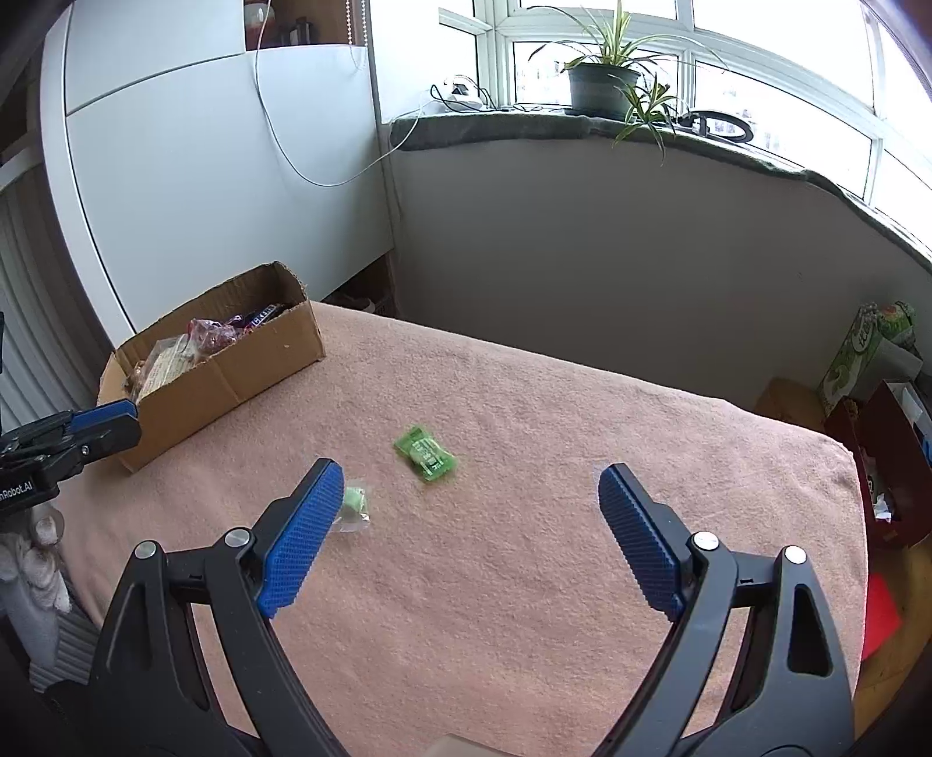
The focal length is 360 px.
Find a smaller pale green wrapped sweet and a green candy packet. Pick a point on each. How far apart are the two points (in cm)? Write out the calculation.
Smaller pale green wrapped sweet: pixel (356, 504), depth ≈ 21.0 cm
Green candy packet: pixel (426, 456), depth ≈ 24.2 cm
Gap across the image ≈ 5.0 cm
Depth gap = 24.2 − 21.0 = 3.2 cm
Total distance = √(gap across the image² + depth gap²) = √(5.0² + 3.2²) = 5.9 cm
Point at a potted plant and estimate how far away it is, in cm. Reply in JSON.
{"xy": [606, 82], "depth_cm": 46.6}
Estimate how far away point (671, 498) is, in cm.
20.4
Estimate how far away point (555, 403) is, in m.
0.276
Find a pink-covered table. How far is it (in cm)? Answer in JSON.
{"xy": [525, 554], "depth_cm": 19.0}
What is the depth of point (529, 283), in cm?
75.6
